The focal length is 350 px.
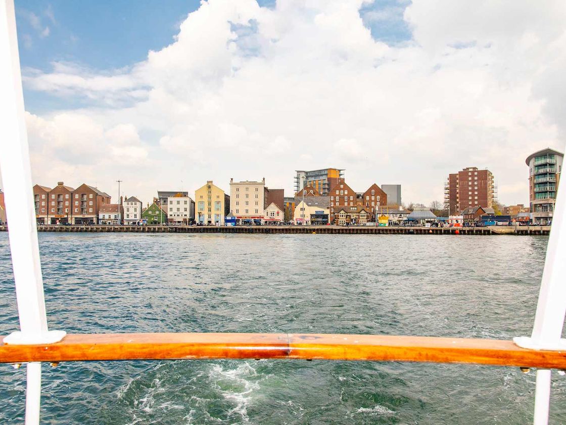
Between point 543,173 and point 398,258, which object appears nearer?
point 398,258

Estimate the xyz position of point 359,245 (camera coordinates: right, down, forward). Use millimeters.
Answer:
(8913, 3860, 40639)

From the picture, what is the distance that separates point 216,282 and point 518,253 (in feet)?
93.3

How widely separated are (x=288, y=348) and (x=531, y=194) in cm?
9050

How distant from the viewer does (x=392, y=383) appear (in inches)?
239

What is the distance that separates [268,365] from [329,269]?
44.5 ft

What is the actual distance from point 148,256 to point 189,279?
12337mm

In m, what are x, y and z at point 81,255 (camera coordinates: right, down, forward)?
(-16.55, 3.53, 28.14)

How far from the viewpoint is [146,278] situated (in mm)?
17072

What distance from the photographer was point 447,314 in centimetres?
1042

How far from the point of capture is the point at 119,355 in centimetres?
186

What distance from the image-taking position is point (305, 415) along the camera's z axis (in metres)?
4.96

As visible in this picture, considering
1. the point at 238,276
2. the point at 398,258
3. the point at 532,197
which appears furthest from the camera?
the point at 532,197

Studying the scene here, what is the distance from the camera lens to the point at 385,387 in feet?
19.4

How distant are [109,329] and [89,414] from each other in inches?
162

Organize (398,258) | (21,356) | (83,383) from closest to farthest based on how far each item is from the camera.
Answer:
(21,356)
(83,383)
(398,258)

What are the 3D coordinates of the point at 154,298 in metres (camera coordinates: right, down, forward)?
(-4.65, 3.13, 12.46)

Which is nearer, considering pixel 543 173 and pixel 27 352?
pixel 27 352

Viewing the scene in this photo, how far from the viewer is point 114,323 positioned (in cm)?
946

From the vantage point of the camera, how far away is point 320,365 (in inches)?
265

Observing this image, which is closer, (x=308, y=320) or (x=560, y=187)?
(x=560, y=187)

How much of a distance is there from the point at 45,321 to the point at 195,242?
43.1 m

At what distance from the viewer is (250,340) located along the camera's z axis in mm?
1921
